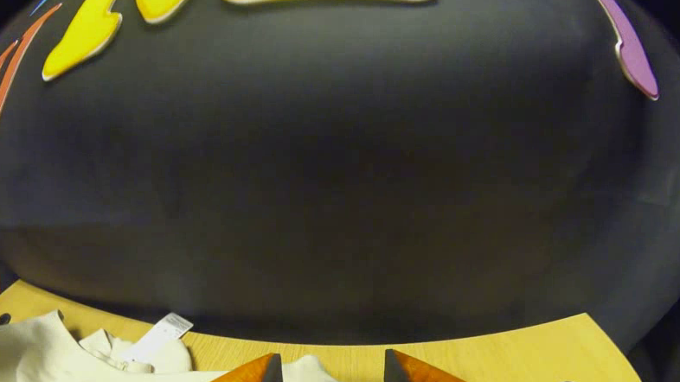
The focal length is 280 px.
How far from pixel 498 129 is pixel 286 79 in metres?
0.149

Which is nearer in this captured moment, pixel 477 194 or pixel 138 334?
pixel 477 194

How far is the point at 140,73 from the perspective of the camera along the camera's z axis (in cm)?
15.1

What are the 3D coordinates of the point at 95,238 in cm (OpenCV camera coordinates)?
(-25.3, 4.1, 19.9)

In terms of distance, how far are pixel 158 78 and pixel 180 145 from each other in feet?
0.210

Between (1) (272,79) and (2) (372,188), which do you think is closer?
(1) (272,79)

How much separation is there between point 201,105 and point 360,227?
152 millimetres

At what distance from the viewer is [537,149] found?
17.7cm

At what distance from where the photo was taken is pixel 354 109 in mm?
169

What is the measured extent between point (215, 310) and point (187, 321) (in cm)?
5.9

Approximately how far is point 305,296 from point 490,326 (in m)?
0.226

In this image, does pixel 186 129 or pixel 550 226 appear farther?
pixel 550 226

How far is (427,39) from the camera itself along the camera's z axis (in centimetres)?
15.1

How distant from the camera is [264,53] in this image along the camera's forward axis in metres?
0.155

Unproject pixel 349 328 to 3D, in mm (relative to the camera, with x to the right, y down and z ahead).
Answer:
(10, 156, 246)

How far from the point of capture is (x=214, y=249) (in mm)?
206

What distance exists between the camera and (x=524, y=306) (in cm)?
24.4

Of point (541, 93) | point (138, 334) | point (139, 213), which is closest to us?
point (541, 93)

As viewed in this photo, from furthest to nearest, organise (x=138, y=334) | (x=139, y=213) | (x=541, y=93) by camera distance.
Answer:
(x=138, y=334) → (x=139, y=213) → (x=541, y=93)

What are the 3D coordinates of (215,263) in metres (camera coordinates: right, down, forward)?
(-0.106, 0.067, 0.211)

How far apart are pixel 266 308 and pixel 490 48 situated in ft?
1.023

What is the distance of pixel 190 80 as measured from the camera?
15.8cm

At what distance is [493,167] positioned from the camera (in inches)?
7.21
